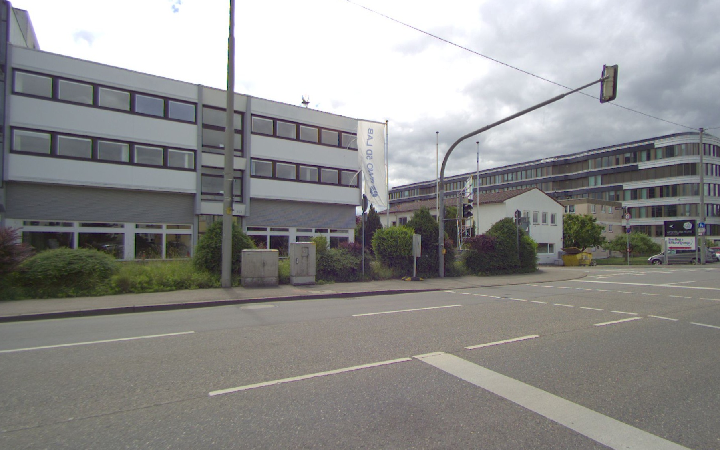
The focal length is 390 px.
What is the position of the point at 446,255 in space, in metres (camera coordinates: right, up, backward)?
(3.76, -1.27, -16.96)

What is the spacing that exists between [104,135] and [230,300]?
2406 centimetres

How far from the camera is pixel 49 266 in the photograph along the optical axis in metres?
10.4

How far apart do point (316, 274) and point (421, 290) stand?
3.87 m

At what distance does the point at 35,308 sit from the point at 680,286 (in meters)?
17.6

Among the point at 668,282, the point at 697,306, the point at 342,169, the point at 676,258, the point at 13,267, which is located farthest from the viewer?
the point at 342,169

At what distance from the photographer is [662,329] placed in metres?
6.11

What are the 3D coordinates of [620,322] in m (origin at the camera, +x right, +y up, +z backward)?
(4.47, -1.61, -6.61)

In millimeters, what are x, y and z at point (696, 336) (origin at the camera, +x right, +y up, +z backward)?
(5114, -1623, -5827)

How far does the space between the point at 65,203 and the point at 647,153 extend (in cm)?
8780

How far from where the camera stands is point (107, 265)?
37.6 feet

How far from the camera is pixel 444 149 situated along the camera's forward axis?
53.4 feet

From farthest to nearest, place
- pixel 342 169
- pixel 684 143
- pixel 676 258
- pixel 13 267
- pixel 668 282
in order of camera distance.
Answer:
pixel 684 143
pixel 342 169
pixel 676 258
pixel 668 282
pixel 13 267

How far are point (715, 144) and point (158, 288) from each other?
95383 mm

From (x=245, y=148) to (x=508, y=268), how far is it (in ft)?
75.9

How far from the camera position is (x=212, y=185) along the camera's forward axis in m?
36.3

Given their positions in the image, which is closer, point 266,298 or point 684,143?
point 266,298

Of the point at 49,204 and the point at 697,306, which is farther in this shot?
the point at 49,204

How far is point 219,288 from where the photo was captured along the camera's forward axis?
37.1 ft

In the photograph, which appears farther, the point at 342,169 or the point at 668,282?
the point at 342,169

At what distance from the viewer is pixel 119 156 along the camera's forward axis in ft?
109

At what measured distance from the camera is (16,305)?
28.0 feet

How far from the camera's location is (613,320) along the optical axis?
6.80 meters
